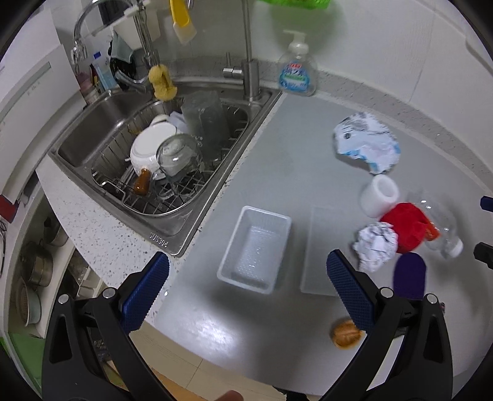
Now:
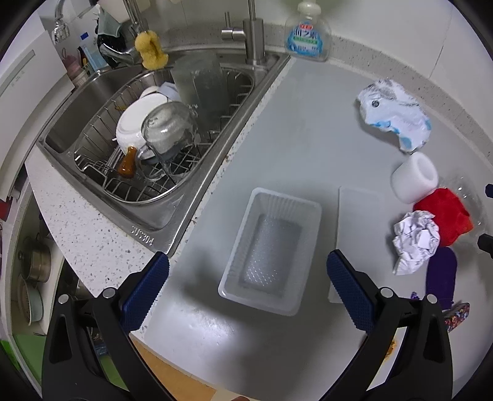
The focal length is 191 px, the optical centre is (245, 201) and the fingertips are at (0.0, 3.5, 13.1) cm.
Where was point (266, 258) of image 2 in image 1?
[252, 257]
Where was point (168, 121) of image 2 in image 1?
[179, 151]
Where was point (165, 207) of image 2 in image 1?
[177, 220]
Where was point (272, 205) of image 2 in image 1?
[257, 219]
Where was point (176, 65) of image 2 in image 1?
[185, 102]
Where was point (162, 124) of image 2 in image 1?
[174, 153]
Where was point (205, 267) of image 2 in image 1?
[206, 265]
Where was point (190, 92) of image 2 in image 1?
[196, 125]
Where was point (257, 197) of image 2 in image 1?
[246, 212]
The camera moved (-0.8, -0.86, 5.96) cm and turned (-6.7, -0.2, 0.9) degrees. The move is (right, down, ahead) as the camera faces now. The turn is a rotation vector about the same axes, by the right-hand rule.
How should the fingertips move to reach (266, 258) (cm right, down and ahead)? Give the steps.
In image 1: (252, 257)
Lens distortion: small
Without the rotation = (252, 257) rotated by (6.7, 0.2, -0.9) degrees = (253, 233)
Parallax in y = 233 − 258 = -25 px
Pixels from centre = 233 − 201 = 32 px
Depth = (focal length × move down − pixels from centre × move ahead) ÷ parallax = (191 × (-0.86) − 32 × 5.96) ÷ (-25) = (-164.26 − 190.72) ÷ (-25) = -354.98 ÷ (-25) = 14.2 cm
Right of the camera ≈ 1.6 cm
Down from the camera ≈ 4.4 cm
From the fingertips = (right, down, depth) − fingertips = (1.6, 4.4, 14.2) − (0.0, 3.5, 13.1) = (1.6, 0.9, 1.1) cm
Between the fingers? maybe
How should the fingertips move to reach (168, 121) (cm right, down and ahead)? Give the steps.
In image 1: (179, 151)
Lens distortion: too large to triangulate
Estimated depth ≈ 22.2 cm
Right of the camera ≈ -10.3 cm
Down from the camera ≈ -10.6 cm
From the fingertips = (right, down, depth) − fingertips = (-10.3, -10.6, 22.2) − (0.0, 3.5, 13.1) = (-10.3, -14.1, 9.1) cm
Between the fingers? no
